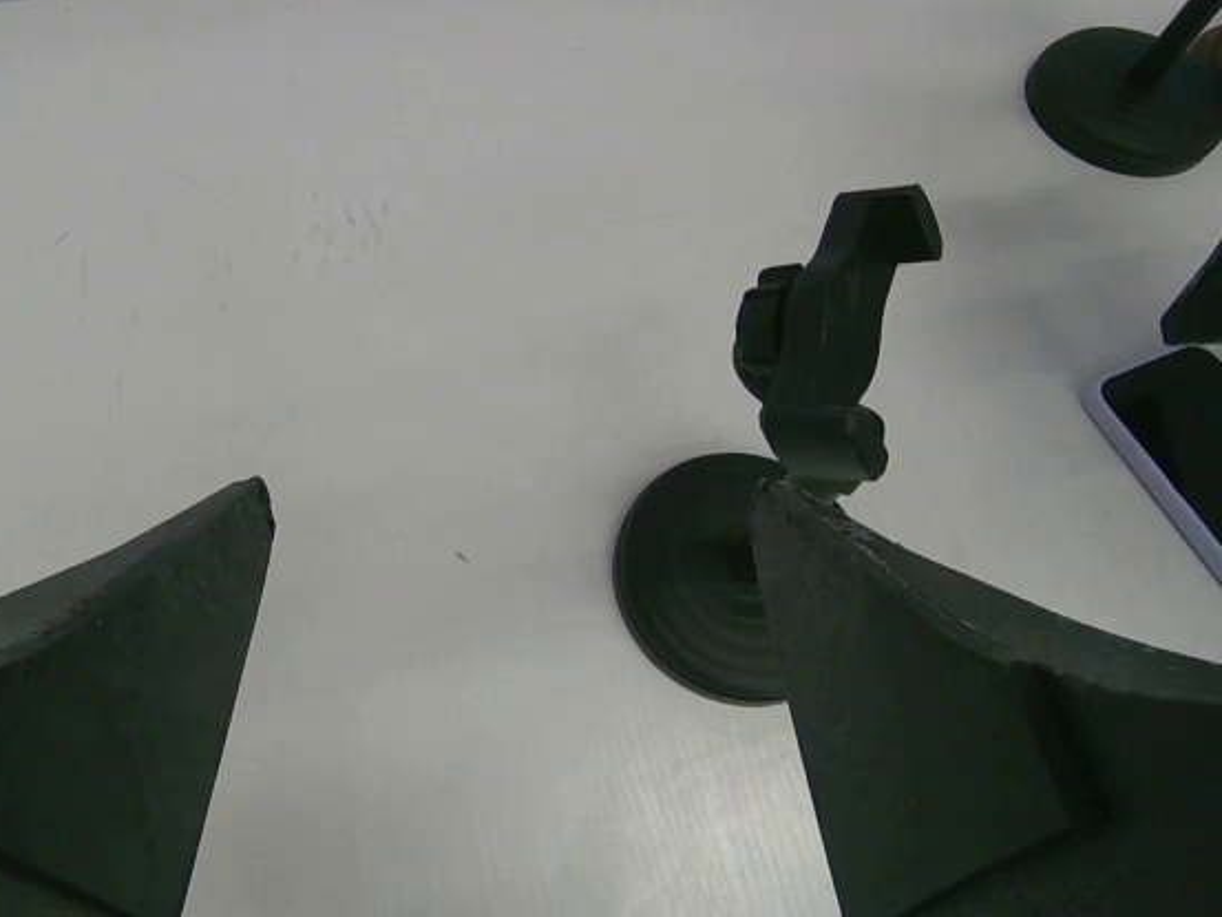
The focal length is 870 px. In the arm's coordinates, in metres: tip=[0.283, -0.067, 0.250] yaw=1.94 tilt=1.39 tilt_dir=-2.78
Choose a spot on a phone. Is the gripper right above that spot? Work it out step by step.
Phone: pixel (1156, 409)
Where the gripper would land: (514, 721)
Offset right in the picture ≈ 0.310 m
Offset up in the picture ≈ 0.139 m
Picture right, in the arm's axes = (cos(yaw), sin(yaw)) = (cos(1.94), sin(1.94)) = (-0.361, 0.933)
Picture up, in the arm's axes = (-sin(yaw), cos(yaw)) = (-0.933, -0.361)
Move = offset right × picture right + offset up × picture up = 0.310 × (-0.361, 0.933) + 0.139 × (-0.933, -0.361) = (-0.242, 0.239) m
New position = tip + move = (0.283, -0.067) + (-0.242, 0.239) = (0.041, 0.172) m
Length of the move = √((-0.242)² + 0.239²) = 0.340 m
Lined up (within 0.02 m)? 0.340 ≥ 0.02, so no
